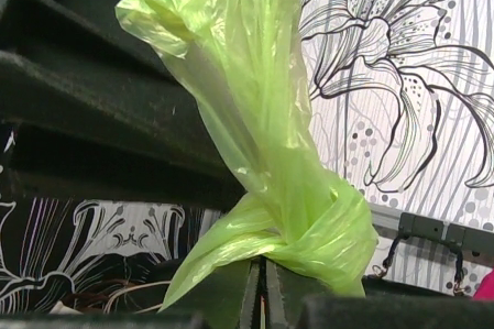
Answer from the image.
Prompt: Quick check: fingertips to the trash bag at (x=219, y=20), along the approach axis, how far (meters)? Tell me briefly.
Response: Approx. 0.013 m.

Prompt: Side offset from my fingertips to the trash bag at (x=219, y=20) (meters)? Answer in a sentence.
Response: I'd say 0.010 m left.

